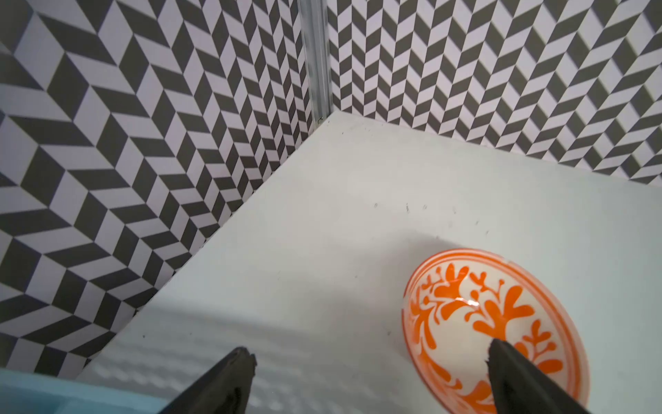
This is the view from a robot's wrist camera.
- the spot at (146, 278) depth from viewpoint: 29cm.
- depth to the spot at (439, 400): 15cm.
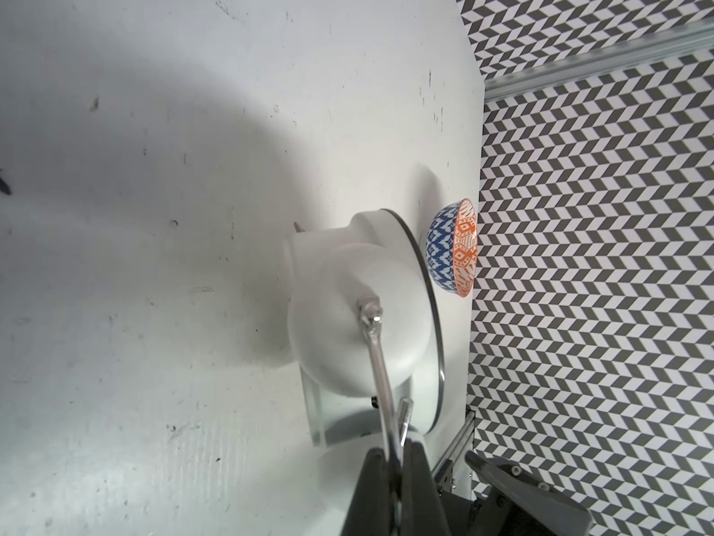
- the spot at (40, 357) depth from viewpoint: 11cm.
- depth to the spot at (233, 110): 18cm.
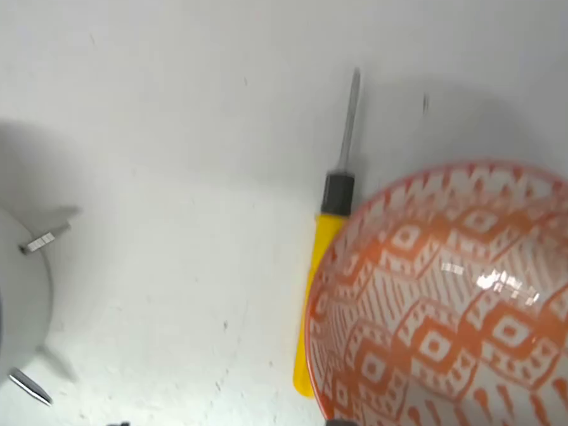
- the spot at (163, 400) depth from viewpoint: 22cm.
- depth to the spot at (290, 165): 22cm.
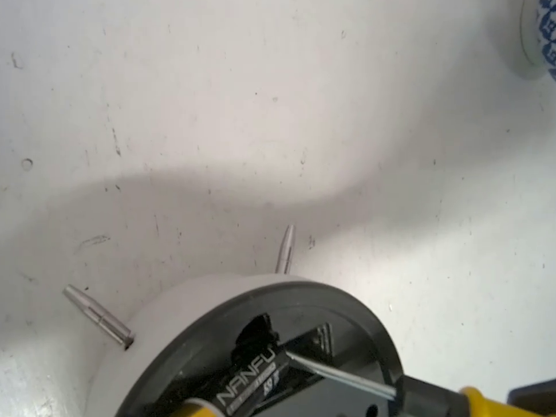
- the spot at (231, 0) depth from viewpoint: 16cm.
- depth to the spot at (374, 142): 22cm.
